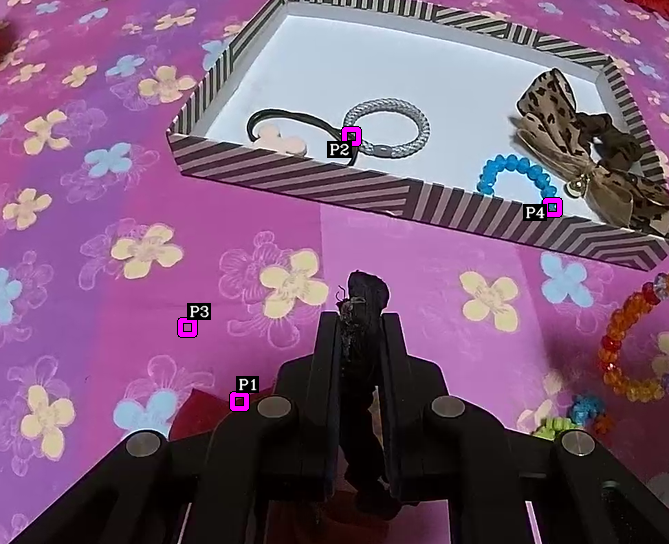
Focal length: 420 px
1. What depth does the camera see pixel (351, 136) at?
26.7 cm
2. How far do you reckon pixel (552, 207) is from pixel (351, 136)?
14.2 cm
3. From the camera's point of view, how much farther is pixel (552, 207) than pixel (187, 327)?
4.0 cm
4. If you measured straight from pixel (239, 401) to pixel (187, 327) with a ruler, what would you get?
5.0 cm
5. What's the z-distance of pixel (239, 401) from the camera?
18.6 cm
